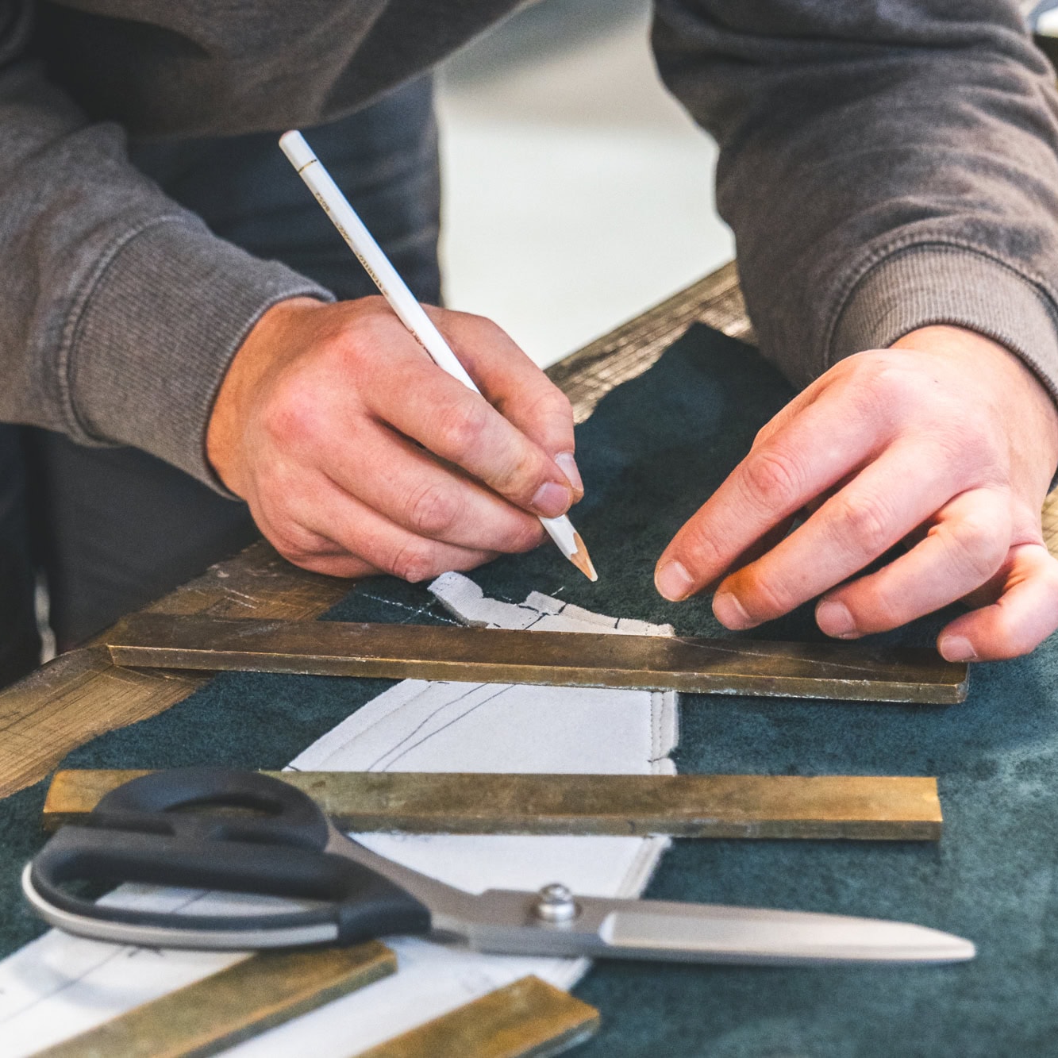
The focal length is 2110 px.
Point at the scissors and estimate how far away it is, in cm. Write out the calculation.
Pixel: (387, 894)
Edges: (46, 847), (967, 958)
Size in the image = √((967 − 46)² + (958 − 847)²) = 928 px
Actual size ≈ 23.4 cm
Depth = focal length × actual size ÷ size in the image = 2110 × 23.4 ÷ 928 = 53.2 cm
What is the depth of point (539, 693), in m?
0.628
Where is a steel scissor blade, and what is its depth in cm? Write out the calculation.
Pixel: (703, 932)
Edges: (460, 923), (970, 947)
Size in the image = √((970 − 460)² + (947 − 923)²) = 511 px
Actual size ≈ 12.7 cm
Depth = focal length × actual size ÷ size in the image = 2110 × 12.7 ÷ 511 = 52.4 cm
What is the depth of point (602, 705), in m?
0.620
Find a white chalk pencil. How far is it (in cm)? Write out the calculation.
Pixel: (405, 307)
Edges: (287, 132), (595, 577)
Size in the image = √((595 − 287)² + (577 − 132)²) = 541 px
Actual size ≈ 17.5 cm
Depth = focal length × actual size ÷ size in the image = 2110 × 17.5 ÷ 541 = 68.3 cm
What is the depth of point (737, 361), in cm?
82.1
